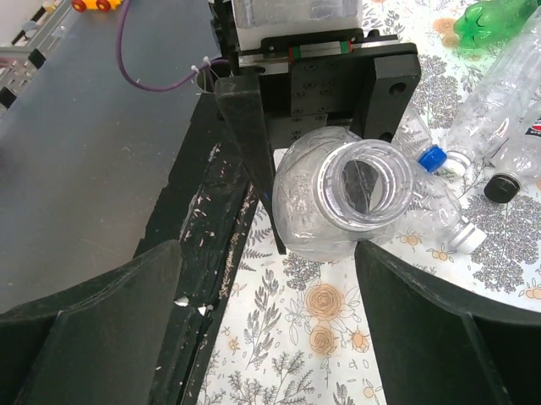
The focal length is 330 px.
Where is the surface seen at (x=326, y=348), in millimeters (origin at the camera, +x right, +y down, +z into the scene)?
(59, 150, 349)

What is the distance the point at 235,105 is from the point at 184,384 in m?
0.320

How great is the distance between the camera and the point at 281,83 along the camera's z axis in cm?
17.6

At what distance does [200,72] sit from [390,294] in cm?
56.9

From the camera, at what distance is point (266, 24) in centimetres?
15.1

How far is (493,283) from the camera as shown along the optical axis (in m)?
0.354

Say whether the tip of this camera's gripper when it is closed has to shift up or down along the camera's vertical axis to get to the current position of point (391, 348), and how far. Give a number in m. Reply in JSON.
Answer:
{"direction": "down", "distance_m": 0.027}

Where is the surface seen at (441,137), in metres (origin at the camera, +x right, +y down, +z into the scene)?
(0.234, -0.094, 0.452)

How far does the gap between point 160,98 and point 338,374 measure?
0.499m

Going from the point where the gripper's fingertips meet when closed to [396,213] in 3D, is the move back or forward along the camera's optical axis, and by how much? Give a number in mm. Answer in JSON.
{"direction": "back", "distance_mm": 32}

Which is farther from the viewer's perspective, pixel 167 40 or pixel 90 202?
pixel 167 40

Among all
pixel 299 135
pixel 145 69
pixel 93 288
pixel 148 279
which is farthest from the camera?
pixel 145 69

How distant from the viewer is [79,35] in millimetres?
701

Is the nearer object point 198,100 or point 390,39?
point 390,39

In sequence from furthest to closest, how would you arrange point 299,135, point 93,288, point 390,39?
1. point 299,135
2. point 390,39
3. point 93,288

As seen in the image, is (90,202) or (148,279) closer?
(148,279)

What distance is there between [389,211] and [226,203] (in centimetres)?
35.3

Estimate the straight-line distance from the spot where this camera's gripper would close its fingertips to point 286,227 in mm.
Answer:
14

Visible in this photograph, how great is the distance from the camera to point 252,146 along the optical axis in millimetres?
183

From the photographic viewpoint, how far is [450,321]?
7.1cm

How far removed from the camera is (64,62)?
26.14 inches

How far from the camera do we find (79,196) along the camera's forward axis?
0.494 meters

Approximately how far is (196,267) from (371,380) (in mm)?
235

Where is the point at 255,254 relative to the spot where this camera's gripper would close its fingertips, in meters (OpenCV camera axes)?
(-0.017, 0.040, 0.260)

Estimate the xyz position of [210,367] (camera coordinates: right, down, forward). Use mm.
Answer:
(-65, 174, 356)

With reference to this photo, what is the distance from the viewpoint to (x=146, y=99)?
0.572 metres

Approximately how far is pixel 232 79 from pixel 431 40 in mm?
521
